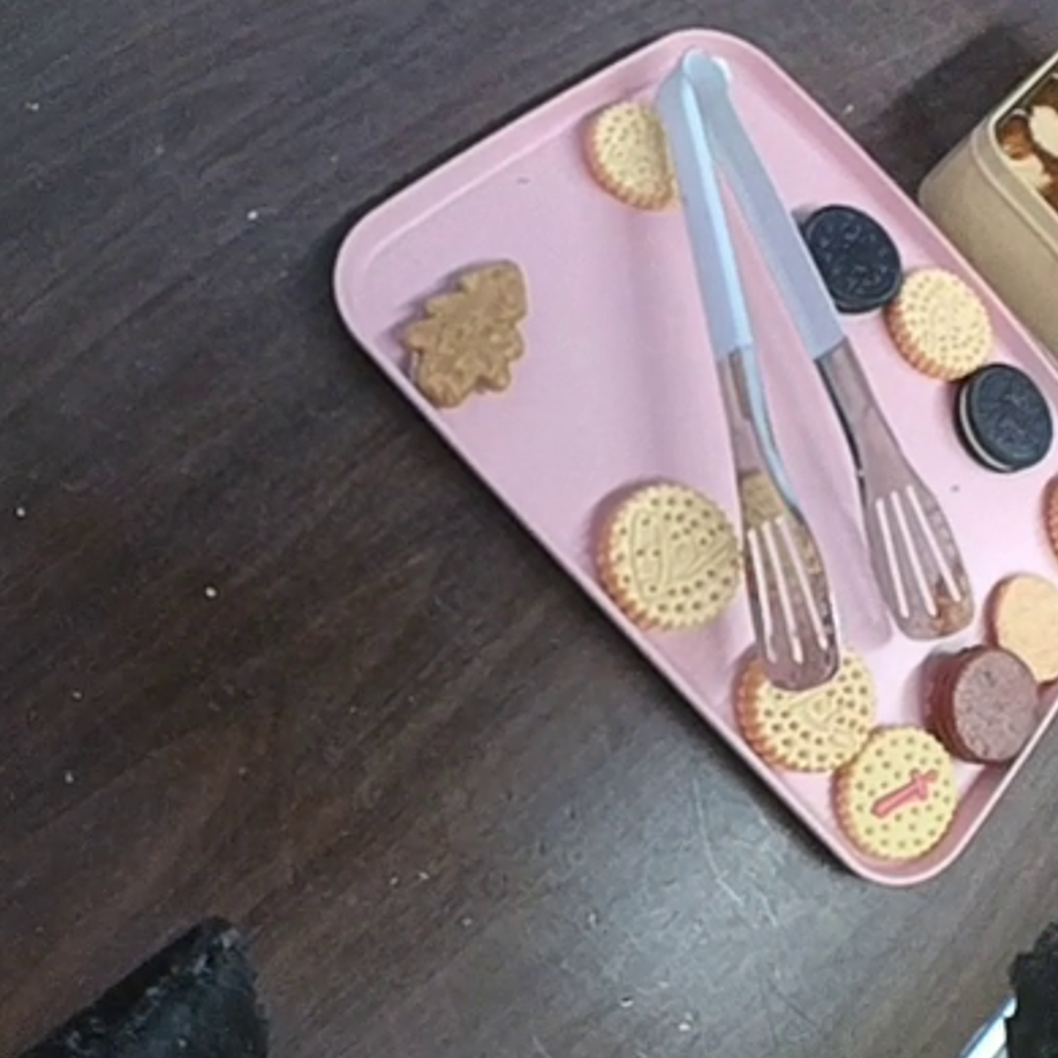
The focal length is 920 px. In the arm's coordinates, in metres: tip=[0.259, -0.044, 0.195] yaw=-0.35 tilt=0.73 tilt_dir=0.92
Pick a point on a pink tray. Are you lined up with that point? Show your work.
Pink tray: pixel (607, 406)
Where the gripper would land, going straight down: (479, 841)
Gap right in the image ~ 0.039 m
Gap up in the image ~ 0.145 m
Image right, in the arm's axes = (cos(yaw), sin(yaw)) = (cos(-0.35), sin(-0.35)) = (0.939, -0.343)
Image up, in the arm's axes = (-sin(yaw), cos(yaw)) = (0.343, 0.939)
Move = gap right * image right + gap up * image up = 0.039 * (0.939, -0.343) + 0.145 * (0.343, 0.939) = (0.086, 0.123) m
Target = tip + move = (0.259, -0.044) + (0.086, 0.123) = (0.345, 0.079) m
Distance to move = sqrt(0.086**2 + 0.123**2) = 0.150 m
Lined up (within 0.02 m)? 0.150 >= 0.02, so no
